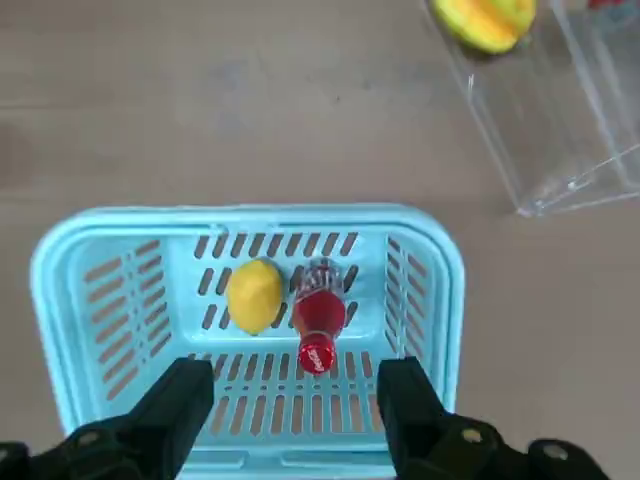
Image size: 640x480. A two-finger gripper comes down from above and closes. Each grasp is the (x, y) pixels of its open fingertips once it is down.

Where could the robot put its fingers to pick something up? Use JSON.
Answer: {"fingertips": [[284, 366], [347, 309]]}

